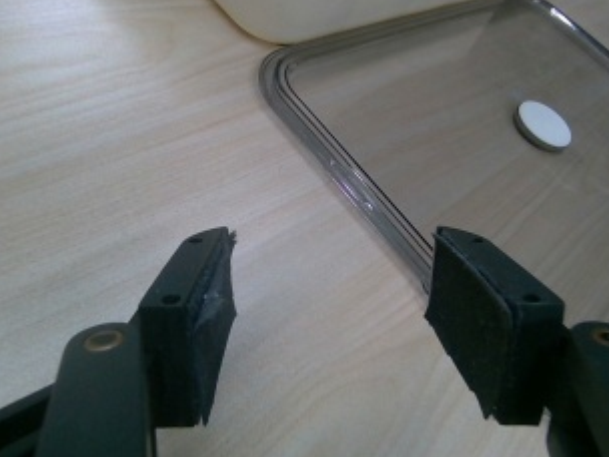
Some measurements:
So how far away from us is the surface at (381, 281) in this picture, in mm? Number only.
170
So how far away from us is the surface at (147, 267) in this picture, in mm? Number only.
141
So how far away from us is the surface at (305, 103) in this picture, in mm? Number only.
207
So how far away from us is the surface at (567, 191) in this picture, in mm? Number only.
245
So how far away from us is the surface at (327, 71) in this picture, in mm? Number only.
226
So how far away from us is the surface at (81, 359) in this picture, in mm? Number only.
62
